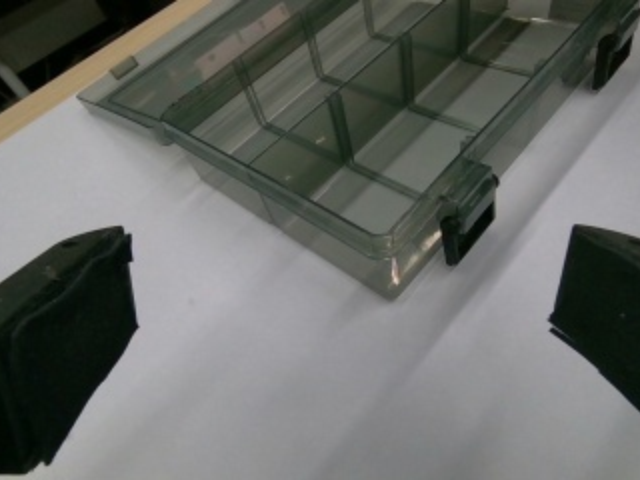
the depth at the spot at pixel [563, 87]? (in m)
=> 0.187
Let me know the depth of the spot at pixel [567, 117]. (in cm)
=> 19.8
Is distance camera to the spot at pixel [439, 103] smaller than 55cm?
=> yes
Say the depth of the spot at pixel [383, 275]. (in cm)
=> 15.0
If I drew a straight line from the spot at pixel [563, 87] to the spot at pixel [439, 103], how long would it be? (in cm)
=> 5.6
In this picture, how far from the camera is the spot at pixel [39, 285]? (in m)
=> 0.067
